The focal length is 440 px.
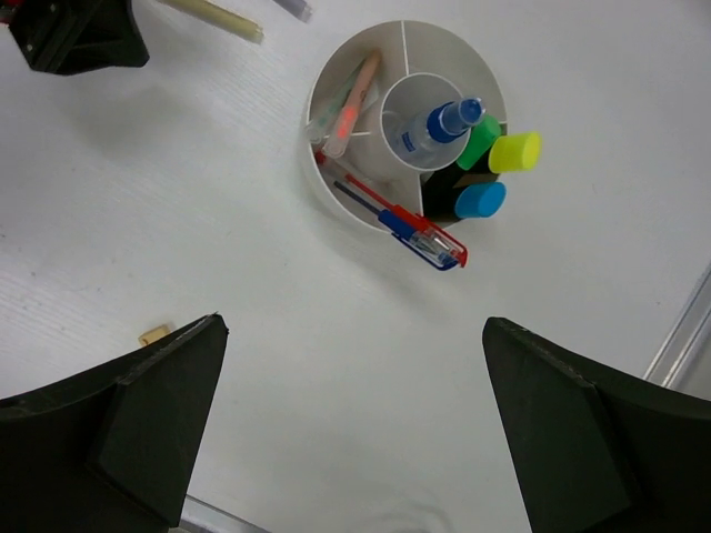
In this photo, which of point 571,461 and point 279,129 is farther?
point 279,129

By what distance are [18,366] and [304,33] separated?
35.9cm

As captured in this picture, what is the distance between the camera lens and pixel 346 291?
0.398 meters

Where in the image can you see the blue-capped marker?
[428,132]

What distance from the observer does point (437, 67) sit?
32.0 cm

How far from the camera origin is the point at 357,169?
33.9 cm

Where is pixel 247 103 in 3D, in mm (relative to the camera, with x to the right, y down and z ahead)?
(-87, -134, 364)

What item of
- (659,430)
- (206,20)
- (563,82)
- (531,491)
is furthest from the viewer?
(563,82)

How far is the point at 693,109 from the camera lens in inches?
18.18

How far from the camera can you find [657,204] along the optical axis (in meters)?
0.463

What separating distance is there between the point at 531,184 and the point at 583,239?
0.273ft

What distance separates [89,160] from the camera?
0.342 metres

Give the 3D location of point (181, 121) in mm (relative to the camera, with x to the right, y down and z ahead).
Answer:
(-139, -117, 355)

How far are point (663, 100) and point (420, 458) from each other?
1.465 feet

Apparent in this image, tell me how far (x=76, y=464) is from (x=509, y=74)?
447 mm

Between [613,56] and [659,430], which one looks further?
[613,56]

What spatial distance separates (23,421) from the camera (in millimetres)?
62

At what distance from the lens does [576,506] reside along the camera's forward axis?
0.286ft
